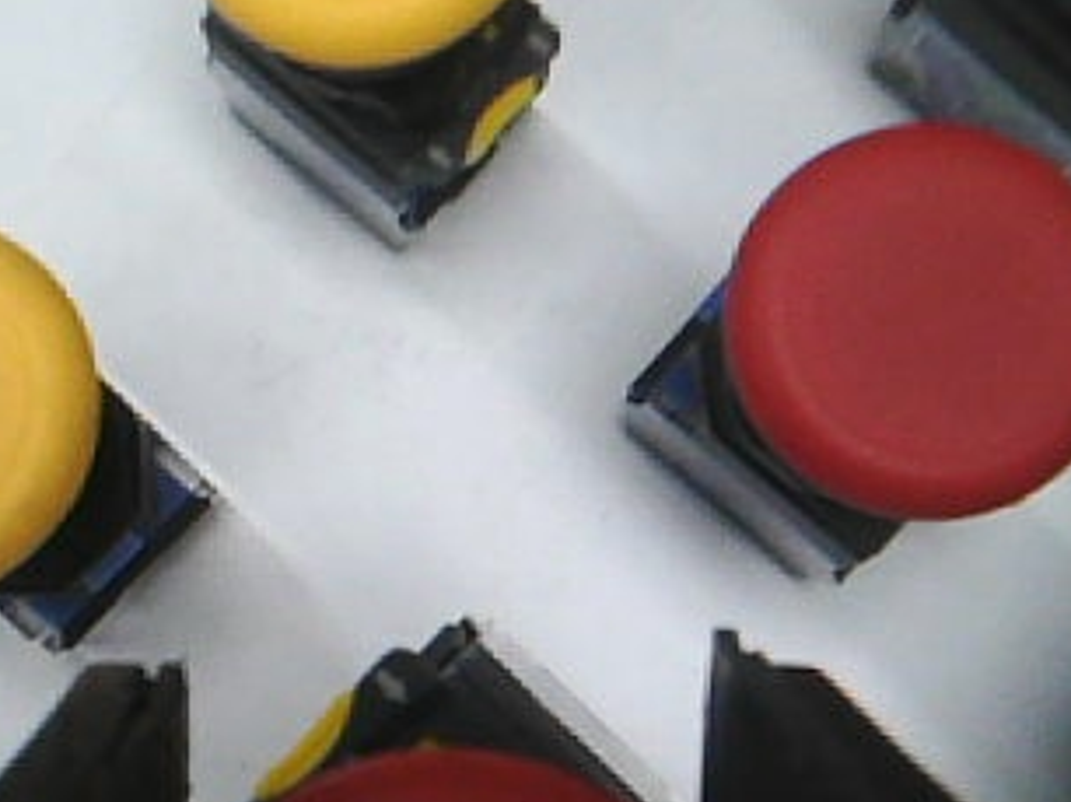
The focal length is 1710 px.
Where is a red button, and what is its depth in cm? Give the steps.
Position in the image: (922, 299)
Opposite edges: (925, 124), (925, 516)
Apparent size = 516 - 124 = 392 px
Physical size ≈ 3.7 cm
Distance = focal length × physical size / apparent size = 1710 × 3.7 / 392 = 16.1 cm
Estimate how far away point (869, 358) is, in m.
0.161
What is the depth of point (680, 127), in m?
0.242
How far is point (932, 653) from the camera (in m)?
0.231
